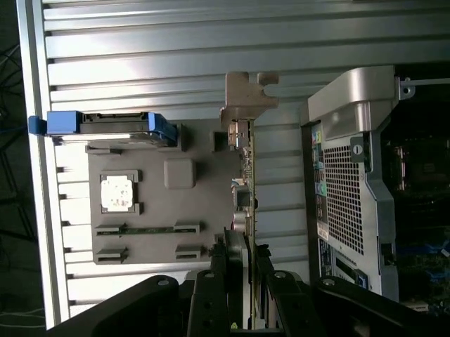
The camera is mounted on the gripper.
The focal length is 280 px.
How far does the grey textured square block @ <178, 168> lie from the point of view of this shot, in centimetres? 26.2
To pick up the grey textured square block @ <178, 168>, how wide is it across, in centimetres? 2.9
